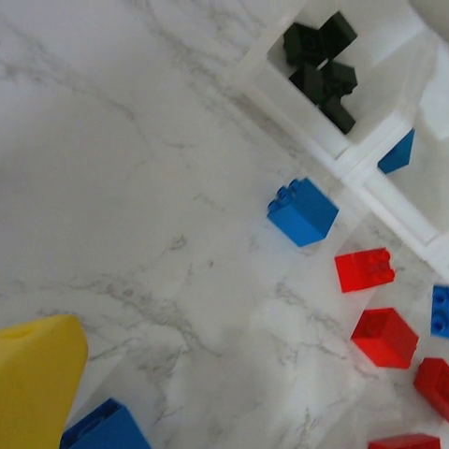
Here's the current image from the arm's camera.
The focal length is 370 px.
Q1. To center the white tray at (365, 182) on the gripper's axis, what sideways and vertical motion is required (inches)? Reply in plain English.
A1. It's 3.1 inches right and 1.9 inches down in the gripper's frame.

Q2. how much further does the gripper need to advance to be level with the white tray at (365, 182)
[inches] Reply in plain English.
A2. Something like 8.5 inches.

